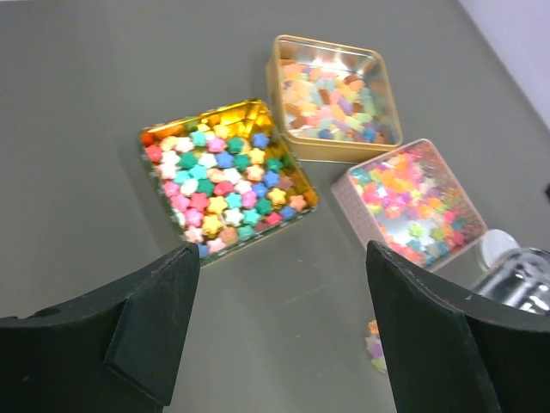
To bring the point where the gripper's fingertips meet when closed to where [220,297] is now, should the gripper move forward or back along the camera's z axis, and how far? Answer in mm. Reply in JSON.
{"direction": "forward", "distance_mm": 247}

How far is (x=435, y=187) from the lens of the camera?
536 mm

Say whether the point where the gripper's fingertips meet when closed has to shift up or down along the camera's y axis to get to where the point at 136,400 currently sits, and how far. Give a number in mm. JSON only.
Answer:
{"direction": "down", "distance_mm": 32}

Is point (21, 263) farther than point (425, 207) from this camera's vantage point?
No

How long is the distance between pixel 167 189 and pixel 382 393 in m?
0.363

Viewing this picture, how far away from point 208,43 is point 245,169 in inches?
9.19

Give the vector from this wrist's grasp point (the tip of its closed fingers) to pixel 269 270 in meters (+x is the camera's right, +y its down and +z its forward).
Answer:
(-0.014, 0.061, 0.276)

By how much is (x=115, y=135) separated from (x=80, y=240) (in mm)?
141

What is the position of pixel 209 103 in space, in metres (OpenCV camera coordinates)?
(-0.102, -0.150, 0.487)

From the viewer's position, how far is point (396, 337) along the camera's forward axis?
10.8 cm

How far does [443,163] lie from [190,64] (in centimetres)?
41.5

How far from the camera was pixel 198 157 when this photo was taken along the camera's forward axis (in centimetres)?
43.6

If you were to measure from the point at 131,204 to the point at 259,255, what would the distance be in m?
0.169

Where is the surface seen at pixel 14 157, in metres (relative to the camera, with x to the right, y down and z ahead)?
(-0.307, -0.057, 0.384)

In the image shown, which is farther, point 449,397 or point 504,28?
point 504,28

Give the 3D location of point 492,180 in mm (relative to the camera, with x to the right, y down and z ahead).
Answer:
(387, -49, 602)

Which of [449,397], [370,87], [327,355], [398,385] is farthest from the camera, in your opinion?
[370,87]

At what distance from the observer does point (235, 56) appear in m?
0.534

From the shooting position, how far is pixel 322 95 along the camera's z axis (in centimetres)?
54.5

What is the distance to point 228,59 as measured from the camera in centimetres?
52.7

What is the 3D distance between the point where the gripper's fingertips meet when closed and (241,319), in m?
0.273

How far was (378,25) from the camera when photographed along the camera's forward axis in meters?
0.671

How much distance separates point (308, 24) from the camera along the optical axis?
61.2 centimetres

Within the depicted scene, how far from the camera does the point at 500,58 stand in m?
0.759

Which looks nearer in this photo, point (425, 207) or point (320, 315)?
point (320, 315)

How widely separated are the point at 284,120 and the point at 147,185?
7.71 inches

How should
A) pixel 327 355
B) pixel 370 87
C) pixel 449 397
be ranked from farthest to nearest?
pixel 370 87, pixel 327 355, pixel 449 397
